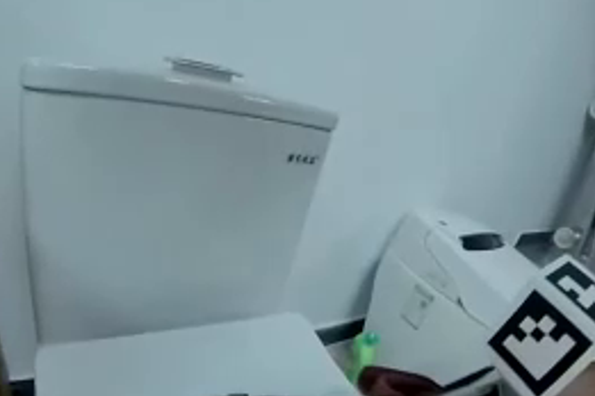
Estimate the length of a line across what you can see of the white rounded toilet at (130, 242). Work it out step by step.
Real span ≈ 34.0 cm
Endpoints: (27, 253), (304, 225)
Apparent span = sqrt((304 - 27)^2 + (253 - 225)^2) = 278 px
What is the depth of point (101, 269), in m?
0.36
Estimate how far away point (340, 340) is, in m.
1.10
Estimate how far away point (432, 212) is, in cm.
87.5
